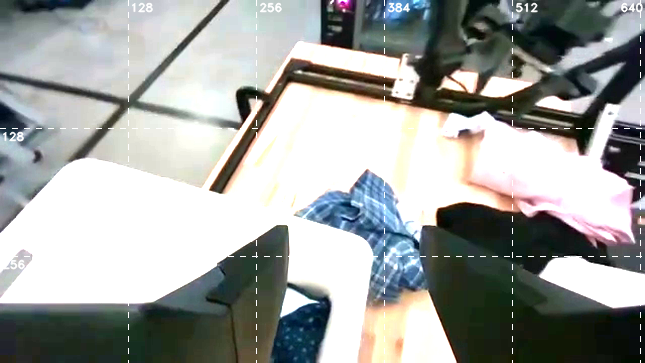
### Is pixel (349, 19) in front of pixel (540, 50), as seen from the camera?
no

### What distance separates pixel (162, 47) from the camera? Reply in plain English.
2.54 meters or so.

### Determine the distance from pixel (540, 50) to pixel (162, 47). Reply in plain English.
About 2.77 meters, straight-line.

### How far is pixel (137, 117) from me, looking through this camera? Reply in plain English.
2.08 meters.

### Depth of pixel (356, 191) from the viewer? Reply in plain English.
The camera is 0.56 meters from pixel (356, 191).

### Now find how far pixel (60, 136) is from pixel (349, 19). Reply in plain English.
About 1.98 meters apart.

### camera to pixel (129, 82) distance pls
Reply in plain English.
Pixel (129, 82) sits about 2.30 meters away.

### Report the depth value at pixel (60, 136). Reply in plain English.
Approximately 1.99 meters.

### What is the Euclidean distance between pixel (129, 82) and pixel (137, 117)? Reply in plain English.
The distance is about 0.41 meters.

